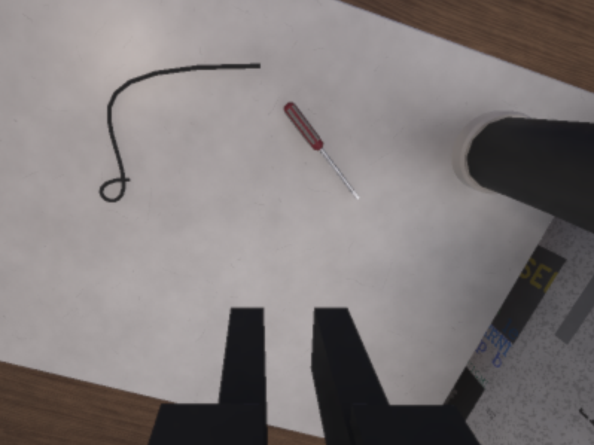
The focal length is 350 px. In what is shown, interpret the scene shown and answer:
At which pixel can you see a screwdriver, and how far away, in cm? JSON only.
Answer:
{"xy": [313, 140], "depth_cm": 38.3}

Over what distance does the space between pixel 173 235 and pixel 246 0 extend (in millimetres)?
268

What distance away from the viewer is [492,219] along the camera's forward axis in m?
0.458

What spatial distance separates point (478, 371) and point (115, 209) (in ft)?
1.785

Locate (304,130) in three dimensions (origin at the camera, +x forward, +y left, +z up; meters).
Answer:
(0.378, -0.004, 0.100)

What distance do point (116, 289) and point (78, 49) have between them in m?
0.280

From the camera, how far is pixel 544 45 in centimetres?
127.9

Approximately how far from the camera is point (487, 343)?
0.548 m

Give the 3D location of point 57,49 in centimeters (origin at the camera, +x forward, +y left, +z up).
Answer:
(32.9, 25.0, 17.9)

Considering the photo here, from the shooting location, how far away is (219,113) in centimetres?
37.3

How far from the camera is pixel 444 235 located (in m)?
0.457

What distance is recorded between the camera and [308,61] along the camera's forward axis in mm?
369

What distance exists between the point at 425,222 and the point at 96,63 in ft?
1.351

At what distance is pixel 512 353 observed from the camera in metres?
0.507

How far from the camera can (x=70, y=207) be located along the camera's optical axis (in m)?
0.383
